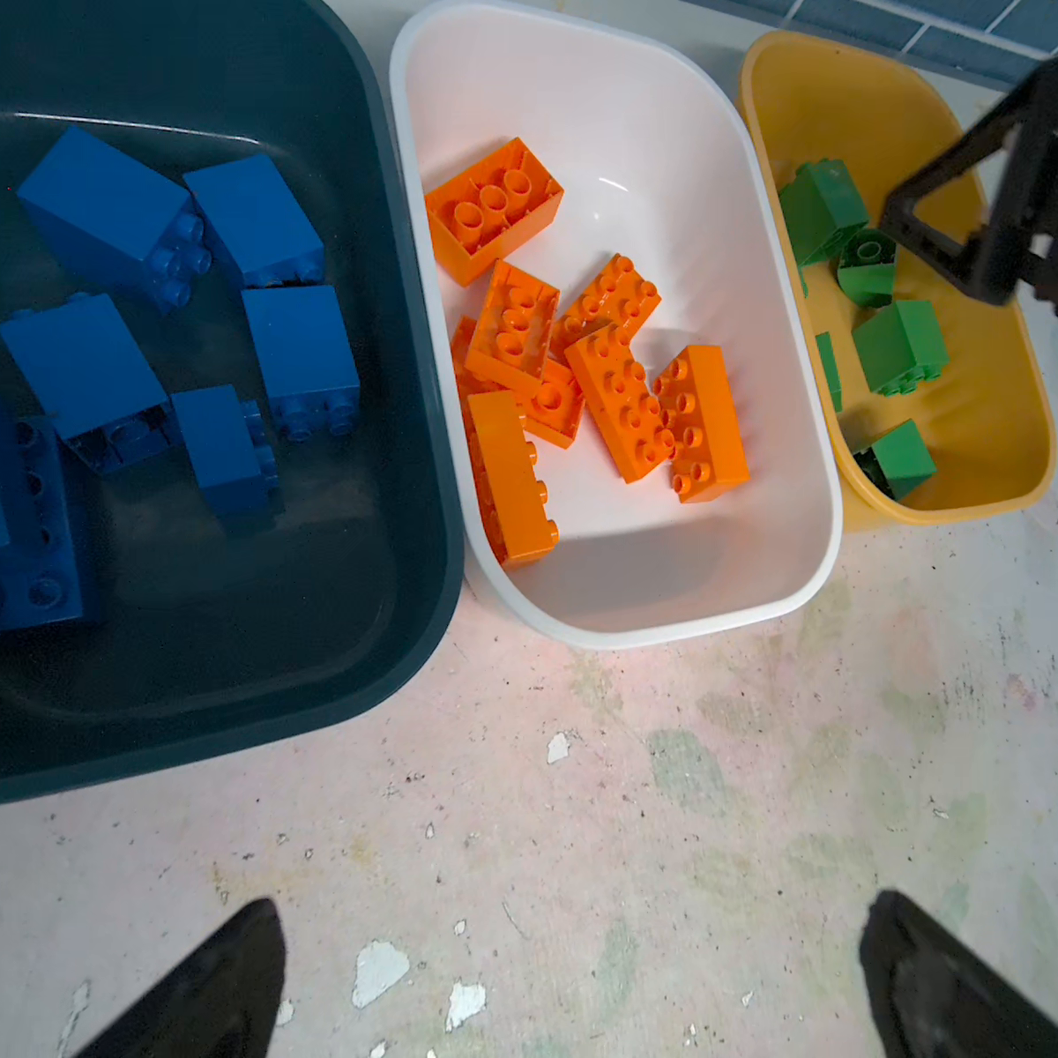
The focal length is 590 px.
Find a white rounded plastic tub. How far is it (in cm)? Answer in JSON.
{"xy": [660, 570], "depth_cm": 28.7}
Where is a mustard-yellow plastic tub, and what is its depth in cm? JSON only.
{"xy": [831, 100], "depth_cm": 33.3}
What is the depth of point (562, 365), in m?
0.271
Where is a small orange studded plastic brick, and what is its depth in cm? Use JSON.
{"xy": [696, 394], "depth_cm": 27.8}
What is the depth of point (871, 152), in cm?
35.5
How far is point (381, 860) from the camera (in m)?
0.224
